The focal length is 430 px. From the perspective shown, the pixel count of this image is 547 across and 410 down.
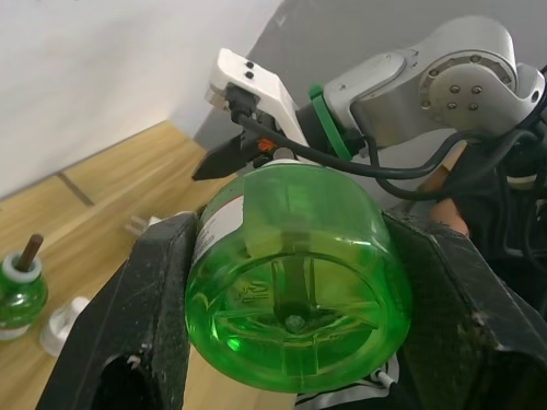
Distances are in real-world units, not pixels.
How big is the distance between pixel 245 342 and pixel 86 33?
0.887 ft

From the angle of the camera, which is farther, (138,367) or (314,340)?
(314,340)

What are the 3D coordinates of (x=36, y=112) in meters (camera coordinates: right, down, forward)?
(-0.166, -0.065, 0.292)

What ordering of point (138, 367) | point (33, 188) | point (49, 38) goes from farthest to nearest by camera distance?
point (33, 188) > point (49, 38) > point (138, 367)

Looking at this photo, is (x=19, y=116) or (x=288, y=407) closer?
(x=19, y=116)

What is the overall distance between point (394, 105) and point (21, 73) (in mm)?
230

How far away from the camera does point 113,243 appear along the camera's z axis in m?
0.390

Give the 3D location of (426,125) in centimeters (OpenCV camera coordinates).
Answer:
(9.8, -5.2, 28.4)

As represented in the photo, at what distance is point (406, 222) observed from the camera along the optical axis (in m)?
0.088

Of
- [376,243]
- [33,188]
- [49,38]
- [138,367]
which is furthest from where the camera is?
[33,188]

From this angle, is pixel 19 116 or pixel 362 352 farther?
pixel 19 116

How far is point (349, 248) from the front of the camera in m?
0.075

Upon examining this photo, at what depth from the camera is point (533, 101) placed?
0.269 metres

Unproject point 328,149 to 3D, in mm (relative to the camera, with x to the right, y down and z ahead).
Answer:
(37, -38, 295)

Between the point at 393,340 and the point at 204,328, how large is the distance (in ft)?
0.116

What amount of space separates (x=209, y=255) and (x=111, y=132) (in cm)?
40.0

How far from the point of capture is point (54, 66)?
0.274 metres

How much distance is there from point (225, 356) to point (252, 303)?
14 mm

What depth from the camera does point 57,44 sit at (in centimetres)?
26.1

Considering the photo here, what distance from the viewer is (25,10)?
0.220 metres

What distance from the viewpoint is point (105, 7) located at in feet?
0.916

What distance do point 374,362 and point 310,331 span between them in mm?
14

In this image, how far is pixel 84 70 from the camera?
311 mm
